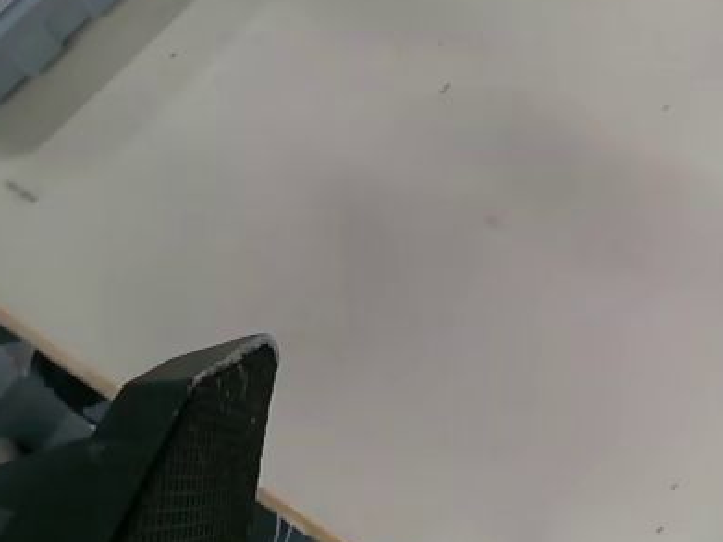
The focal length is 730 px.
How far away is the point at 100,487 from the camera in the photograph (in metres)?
0.064

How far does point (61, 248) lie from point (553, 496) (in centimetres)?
14.2

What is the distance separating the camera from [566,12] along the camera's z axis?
20.0 cm

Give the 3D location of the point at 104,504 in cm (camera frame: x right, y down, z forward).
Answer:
(-2.1, 1.9, 6.2)

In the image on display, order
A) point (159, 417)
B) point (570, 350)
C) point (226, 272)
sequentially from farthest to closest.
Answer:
1. point (226, 272)
2. point (570, 350)
3. point (159, 417)

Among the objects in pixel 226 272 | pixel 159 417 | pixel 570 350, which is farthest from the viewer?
pixel 226 272

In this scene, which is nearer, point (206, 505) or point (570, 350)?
point (206, 505)

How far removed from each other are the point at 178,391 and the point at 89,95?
6.49 inches

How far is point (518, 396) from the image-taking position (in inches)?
6.56

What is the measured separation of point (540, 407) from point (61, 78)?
162 mm

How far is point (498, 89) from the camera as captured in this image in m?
0.196

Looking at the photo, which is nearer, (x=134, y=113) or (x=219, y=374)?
(x=219, y=374)

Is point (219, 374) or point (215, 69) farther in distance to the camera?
point (215, 69)

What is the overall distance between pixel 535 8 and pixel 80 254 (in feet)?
0.460

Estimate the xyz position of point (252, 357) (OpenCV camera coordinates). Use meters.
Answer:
(-0.014, 0.012, 0.097)

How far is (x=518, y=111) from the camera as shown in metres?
0.192

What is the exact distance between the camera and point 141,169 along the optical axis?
20.7cm

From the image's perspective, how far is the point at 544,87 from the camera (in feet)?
0.634

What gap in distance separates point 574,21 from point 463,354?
99 millimetres

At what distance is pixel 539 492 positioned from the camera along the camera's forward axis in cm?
15.8

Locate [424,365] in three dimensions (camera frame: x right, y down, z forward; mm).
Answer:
(15, 23, 174)

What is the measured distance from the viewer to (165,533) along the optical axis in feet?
0.220

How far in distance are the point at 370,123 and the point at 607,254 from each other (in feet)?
0.237
